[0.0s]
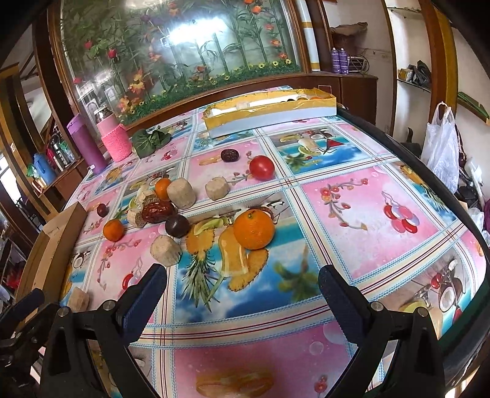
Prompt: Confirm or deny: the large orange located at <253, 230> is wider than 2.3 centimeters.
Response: Yes

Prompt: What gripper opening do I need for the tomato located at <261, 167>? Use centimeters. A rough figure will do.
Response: 3 centimeters

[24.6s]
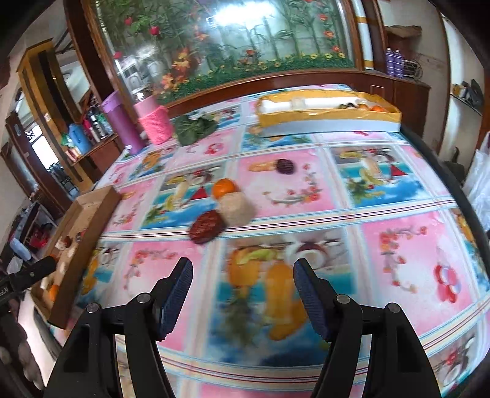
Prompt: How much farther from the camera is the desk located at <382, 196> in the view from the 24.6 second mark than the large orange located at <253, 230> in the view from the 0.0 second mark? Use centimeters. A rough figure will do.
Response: 3 centimeters

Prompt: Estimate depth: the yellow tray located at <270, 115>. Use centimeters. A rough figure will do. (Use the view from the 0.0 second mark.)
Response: 34 centimeters

